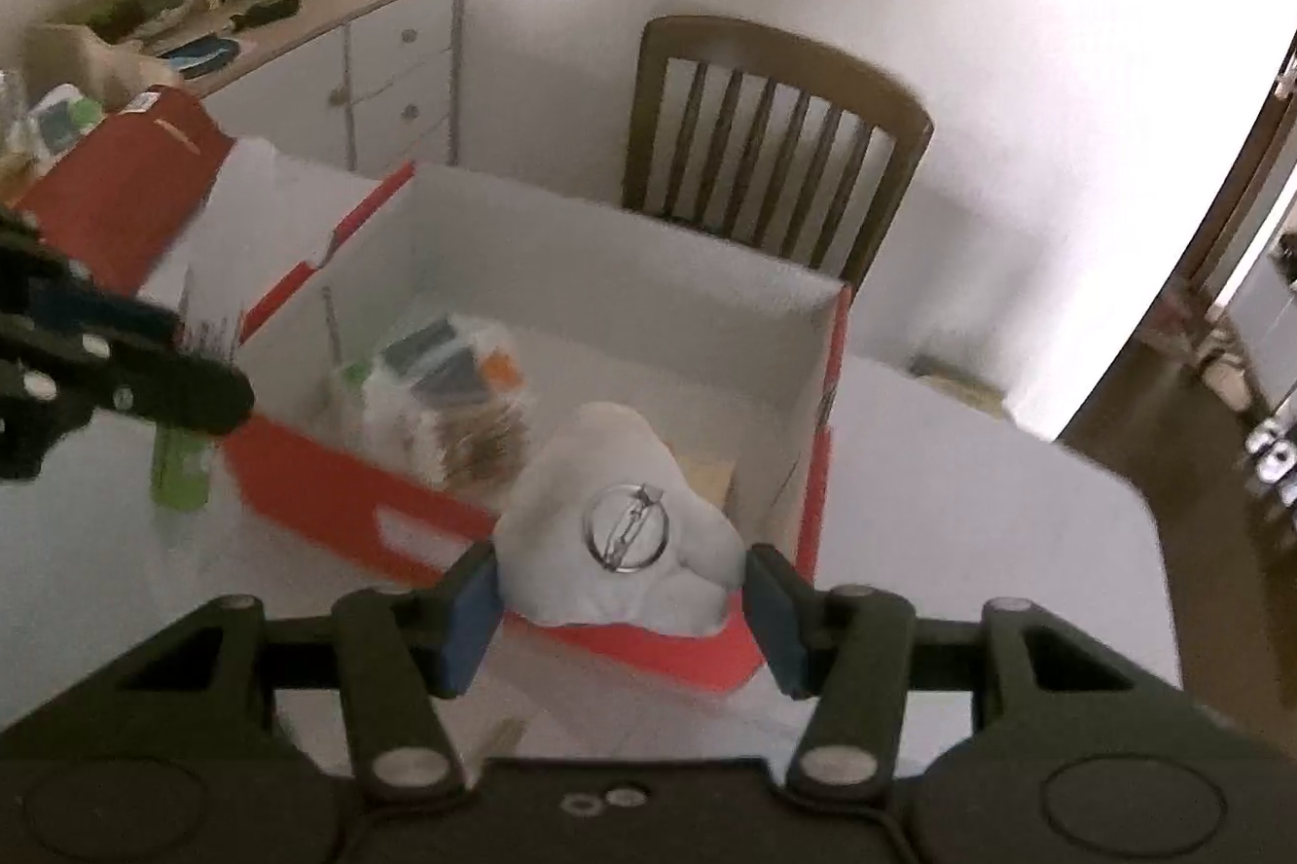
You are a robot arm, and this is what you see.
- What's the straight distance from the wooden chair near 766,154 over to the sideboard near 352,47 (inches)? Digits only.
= 25
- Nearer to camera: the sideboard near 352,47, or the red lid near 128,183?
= red lid
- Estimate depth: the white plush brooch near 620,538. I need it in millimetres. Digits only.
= 135
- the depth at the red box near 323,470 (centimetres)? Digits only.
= 29
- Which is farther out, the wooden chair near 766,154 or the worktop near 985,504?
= wooden chair
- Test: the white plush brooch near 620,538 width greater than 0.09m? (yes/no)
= No.
